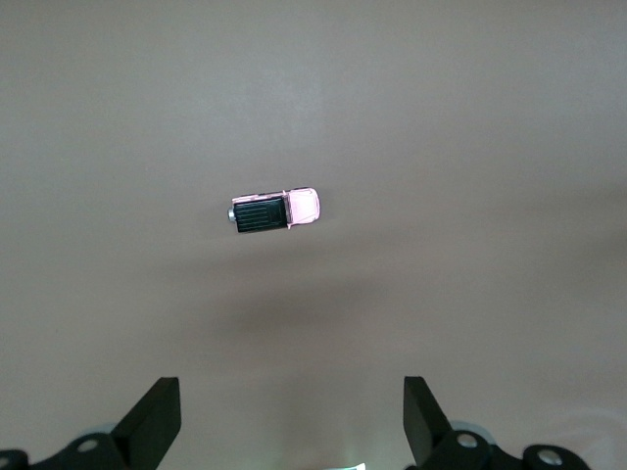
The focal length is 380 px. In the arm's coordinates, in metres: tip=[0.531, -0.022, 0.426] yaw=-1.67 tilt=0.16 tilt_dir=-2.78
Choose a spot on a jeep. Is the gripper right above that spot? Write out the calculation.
Jeep: at (276, 211)
Spot straight below the gripper: (289, 220)
Error right in the image ≈ -0.018 m
Error up in the image ≈ 0.014 m
Image right, in the arm's axes = (cos(yaw), sin(yaw)) = (cos(-1.67), sin(-1.67)) = (-0.099, -0.995)
Image up, in the arm's axes = (-sin(yaw), cos(yaw)) = (0.995, -0.099)
Move = error right × image right + error up × image up = -0.018 × (-0.099, -0.995) + 0.014 × (0.995, -0.099) = (0.016, 0.017) m
Goal = tip + move = (0.531, -0.022) + (0.016, 0.017) = (0.547, -0.005) m
Length of the move = √(0.016² + 0.017²) = 0.023 m
Lined up (within 0.02 m)? 0.023 ≥ 0.02, so no
